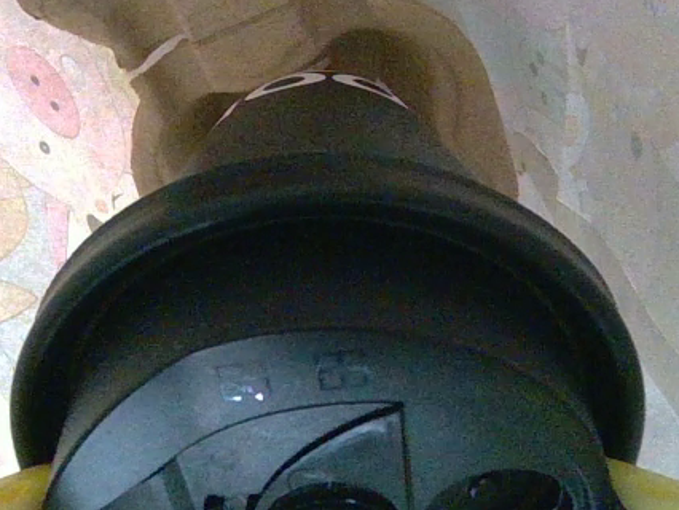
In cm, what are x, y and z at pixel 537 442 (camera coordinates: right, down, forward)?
(2.1, 2.0, 6.8)

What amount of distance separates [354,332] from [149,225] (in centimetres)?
2.7

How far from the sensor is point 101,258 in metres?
0.072

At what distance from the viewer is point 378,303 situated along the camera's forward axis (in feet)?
0.213

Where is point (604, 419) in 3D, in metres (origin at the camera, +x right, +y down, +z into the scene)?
(0.037, 0.023, 0.089)

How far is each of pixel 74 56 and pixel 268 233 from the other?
133mm

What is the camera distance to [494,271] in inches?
2.98

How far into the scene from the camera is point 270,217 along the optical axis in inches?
2.81

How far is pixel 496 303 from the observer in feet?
0.236

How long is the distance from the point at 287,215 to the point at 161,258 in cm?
1.6

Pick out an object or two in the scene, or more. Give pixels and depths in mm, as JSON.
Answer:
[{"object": "small white-and-black paper takeout coffee", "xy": [322, 338], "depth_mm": 62}]

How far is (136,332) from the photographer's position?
0.070 metres

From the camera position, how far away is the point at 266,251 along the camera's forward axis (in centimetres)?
7.1

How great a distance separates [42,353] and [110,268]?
0.053ft

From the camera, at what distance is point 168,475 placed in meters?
0.067
